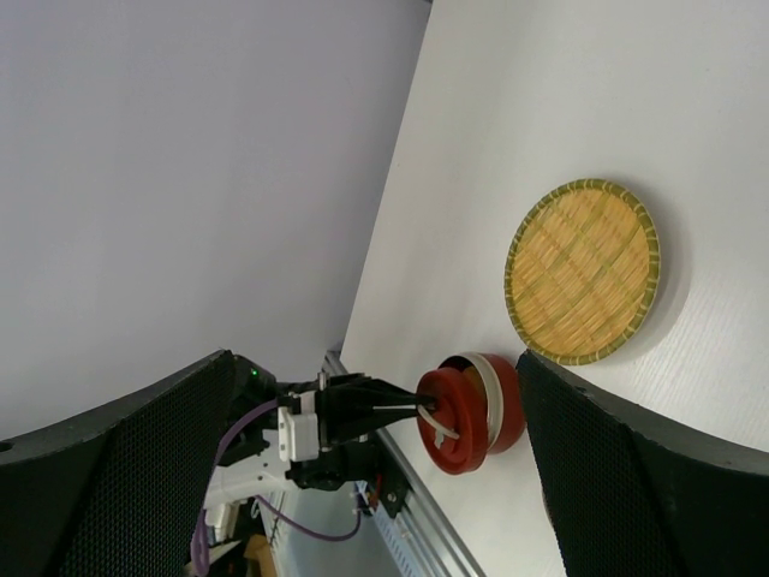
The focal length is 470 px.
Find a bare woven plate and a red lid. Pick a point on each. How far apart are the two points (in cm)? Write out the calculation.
Bare woven plate: at (583, 259), depth ≈ 45.4 cm
Red lid: at (460, 411), depth ≈ 50.1 cm
Difference across the image ≈ 19.4 cm
Depth difference = 50.1 - 45.4 = 4.7 cm
Straight-line distance = √(difference across the image² + depth difference²) = √(19.4² + 4.7²) = 20.0 cm
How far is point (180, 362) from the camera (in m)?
0.91
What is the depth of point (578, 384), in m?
0.11
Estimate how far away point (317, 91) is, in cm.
82.3
